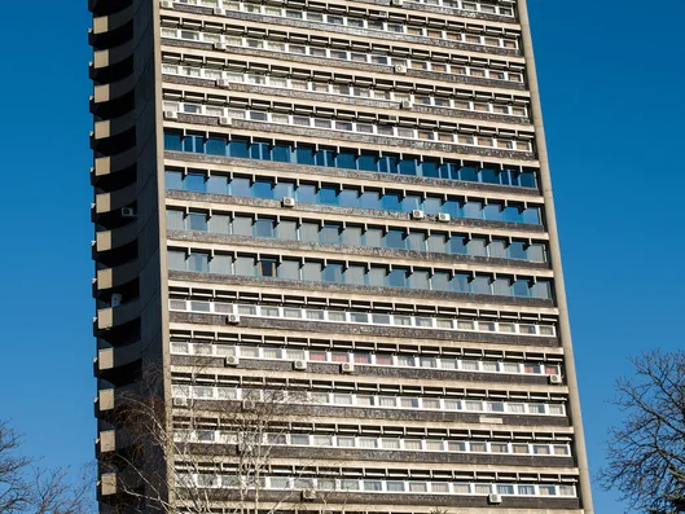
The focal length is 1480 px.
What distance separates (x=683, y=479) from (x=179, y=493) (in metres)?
23.8

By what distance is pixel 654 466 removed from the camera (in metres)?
62.8

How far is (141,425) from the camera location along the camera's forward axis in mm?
71664

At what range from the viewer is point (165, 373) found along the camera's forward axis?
74.1m

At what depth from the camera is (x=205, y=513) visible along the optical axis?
59.5m

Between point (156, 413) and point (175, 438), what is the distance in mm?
10526

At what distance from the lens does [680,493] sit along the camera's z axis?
193 feet

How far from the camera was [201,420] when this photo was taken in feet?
262

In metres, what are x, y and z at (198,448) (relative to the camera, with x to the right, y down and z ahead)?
(-6.84, 9.12, 70.59)

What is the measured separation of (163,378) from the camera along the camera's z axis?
236ft

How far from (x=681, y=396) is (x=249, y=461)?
1844cm

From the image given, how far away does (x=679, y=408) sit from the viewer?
206 ft

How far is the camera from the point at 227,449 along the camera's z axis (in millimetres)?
62582

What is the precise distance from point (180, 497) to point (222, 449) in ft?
41.1

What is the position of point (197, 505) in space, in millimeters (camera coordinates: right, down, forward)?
(-5774, 9898, 59086)

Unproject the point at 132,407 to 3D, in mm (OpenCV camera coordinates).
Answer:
(-9775, 6999, 69164)
